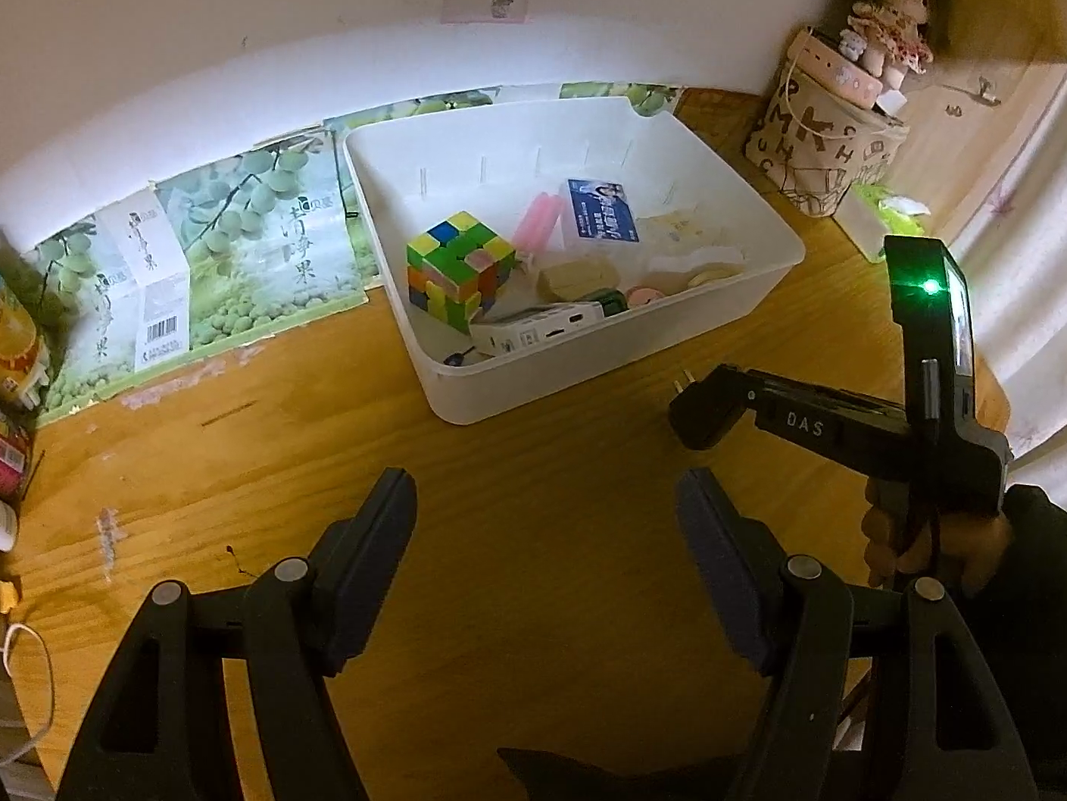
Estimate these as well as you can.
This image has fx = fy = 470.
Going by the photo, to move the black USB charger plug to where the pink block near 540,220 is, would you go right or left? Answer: Left.
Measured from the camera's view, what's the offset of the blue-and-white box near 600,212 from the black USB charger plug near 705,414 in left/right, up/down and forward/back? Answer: Left: 5.3 centimeters / up: 15.8 centimeters / forward: 10.3 centimeters.
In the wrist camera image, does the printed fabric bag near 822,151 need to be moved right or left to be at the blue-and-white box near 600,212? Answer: Left.
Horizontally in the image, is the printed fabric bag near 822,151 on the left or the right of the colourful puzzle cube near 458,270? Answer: Right.
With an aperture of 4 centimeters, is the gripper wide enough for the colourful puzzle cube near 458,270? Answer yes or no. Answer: No.
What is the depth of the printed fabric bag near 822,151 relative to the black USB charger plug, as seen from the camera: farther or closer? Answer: Farther.
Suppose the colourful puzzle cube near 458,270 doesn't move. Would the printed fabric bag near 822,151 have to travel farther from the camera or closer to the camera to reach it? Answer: Closer.
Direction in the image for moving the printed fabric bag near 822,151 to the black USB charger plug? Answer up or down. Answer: Down.
